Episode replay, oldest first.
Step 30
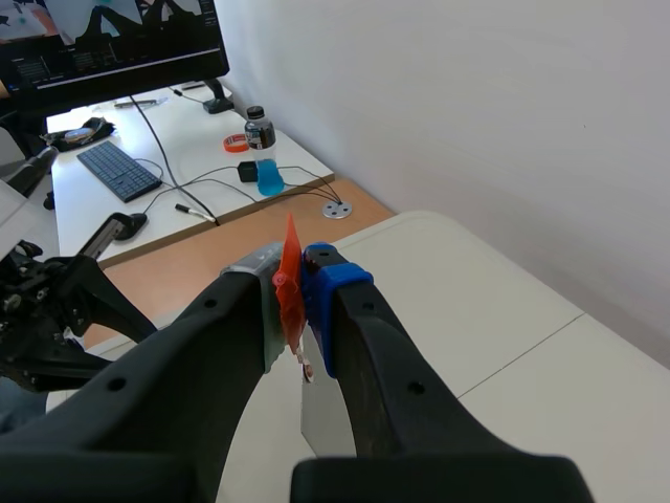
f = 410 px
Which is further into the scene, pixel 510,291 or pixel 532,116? Pixel 532,116
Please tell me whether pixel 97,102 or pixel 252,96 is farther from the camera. Pixel 252,96
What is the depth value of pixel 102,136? Roughly 1.40 meters
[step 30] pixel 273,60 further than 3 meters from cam No
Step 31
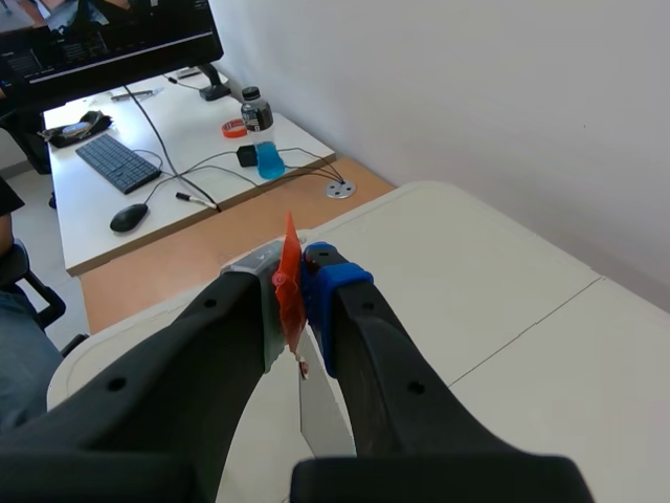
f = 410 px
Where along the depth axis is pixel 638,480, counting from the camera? Roughly 0.30 meters
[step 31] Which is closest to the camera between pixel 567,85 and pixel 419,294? Pixel 419,294
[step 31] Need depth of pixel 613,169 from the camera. Roughly 0.52 meters
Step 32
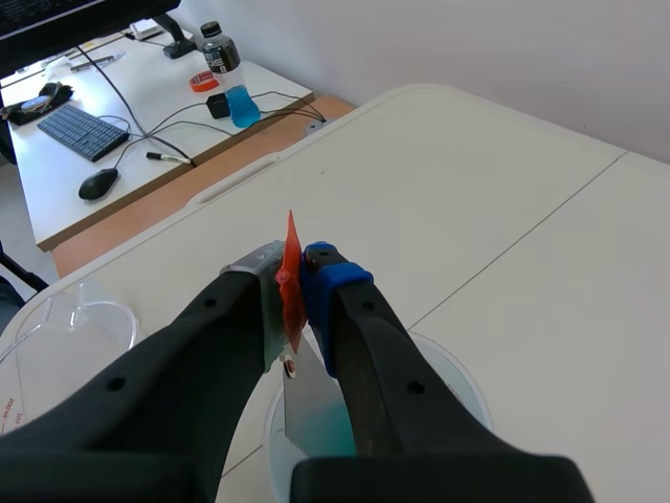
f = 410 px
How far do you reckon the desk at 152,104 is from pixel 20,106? Roughly 0.51 meters
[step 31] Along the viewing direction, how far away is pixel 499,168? Roughly 0.68 meters
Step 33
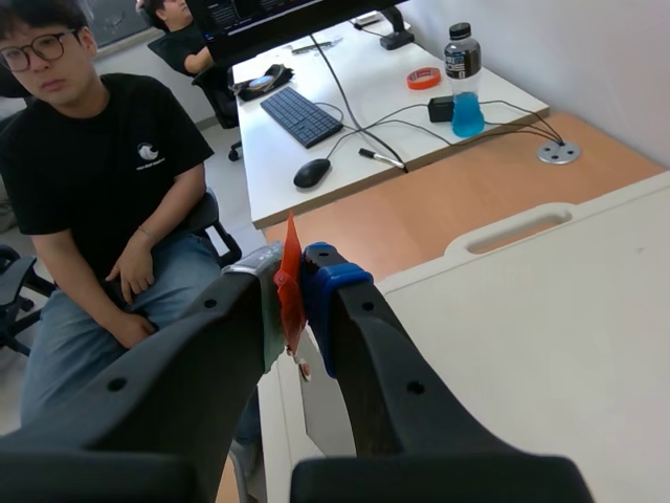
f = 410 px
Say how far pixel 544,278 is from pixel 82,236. Roughly 1.08 meters
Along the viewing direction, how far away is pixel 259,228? Roughly 0.90 meters
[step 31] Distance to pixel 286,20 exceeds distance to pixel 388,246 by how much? Roughly 0.56 meters
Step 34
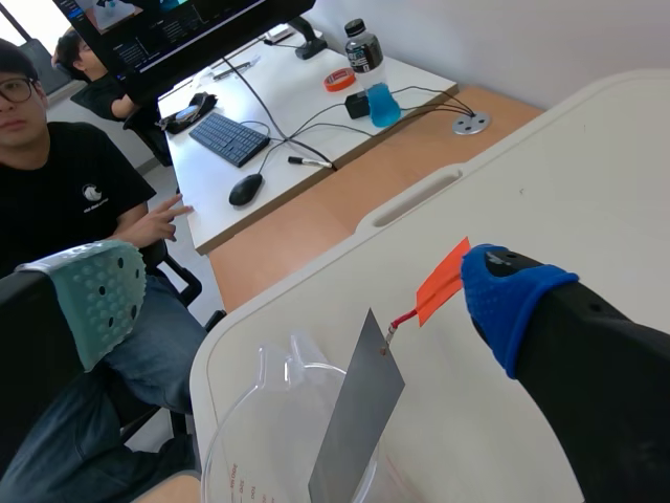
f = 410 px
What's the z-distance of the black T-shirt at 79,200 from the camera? Roughly 1.01 meters
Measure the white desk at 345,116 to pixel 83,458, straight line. Roughly 1.06 meters
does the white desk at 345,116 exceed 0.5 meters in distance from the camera Yes
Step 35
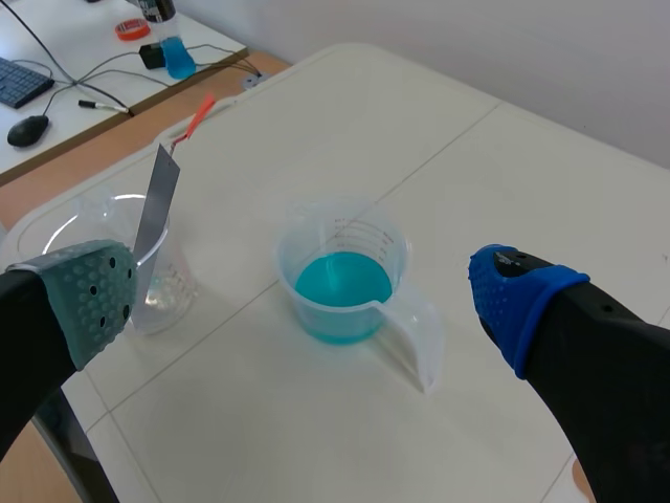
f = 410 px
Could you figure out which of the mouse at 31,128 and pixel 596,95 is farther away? The mouse at 31,128
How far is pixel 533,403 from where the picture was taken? Roughly 0.30 meters
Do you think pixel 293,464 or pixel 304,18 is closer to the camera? Pixel 293,464
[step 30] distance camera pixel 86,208 Roughly 1.08 meters
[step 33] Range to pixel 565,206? Roughly 0.40 meters
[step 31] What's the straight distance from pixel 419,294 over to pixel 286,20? Roughly 0.92 meters
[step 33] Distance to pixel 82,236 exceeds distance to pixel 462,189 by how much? Roughly 0.25 meters
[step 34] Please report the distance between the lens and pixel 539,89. Roughly 0.75 meters
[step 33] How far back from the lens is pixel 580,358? Roughly 0.30 meters
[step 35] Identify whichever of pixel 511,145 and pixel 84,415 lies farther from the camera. Pixel 511,145
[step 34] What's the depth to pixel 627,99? Roughly 0.39 meters
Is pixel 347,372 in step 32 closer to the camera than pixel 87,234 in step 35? Yes
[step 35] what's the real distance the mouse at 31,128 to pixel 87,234 Roughly 0.75 meters
